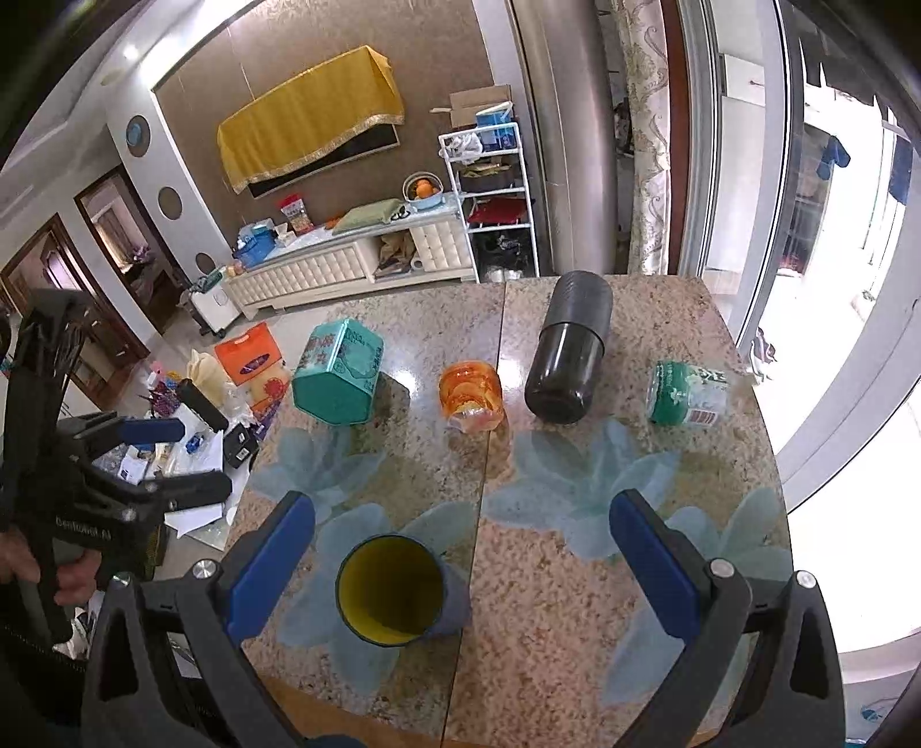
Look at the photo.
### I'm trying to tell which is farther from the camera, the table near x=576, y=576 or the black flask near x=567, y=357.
The black flask

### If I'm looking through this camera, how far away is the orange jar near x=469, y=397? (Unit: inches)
13.5 inches

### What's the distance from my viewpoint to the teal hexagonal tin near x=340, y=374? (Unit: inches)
14.2 inches

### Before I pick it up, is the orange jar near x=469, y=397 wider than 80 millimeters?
No

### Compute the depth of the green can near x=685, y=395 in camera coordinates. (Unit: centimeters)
28.5 centimeters

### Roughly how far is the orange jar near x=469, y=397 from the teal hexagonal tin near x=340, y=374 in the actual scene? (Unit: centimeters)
14.1 centimeters

